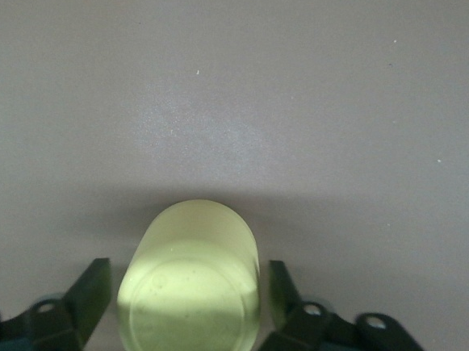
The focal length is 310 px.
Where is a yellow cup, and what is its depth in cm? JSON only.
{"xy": [188, 298], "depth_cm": 11.5}
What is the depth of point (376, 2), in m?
0.208
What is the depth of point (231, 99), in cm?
20.5
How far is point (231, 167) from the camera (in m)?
0.203
